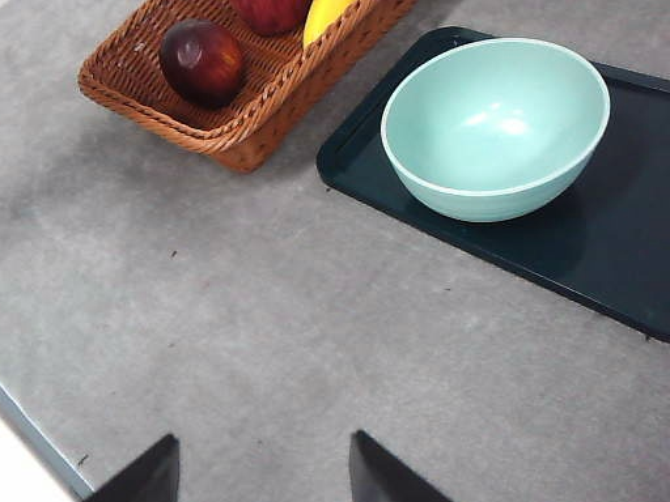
Measured left/right from the fingertips, the plum at (x=203, y=62) sits 4.5 cm to the left.
Measured in the wrist cam image, the plum at (x=203, y=62)'s vertical distance from the end effector's aim line is 8.6 cm up.
The approach depth from the fingertips to the plum at (x=203, y=62) is about 38.6 cm.
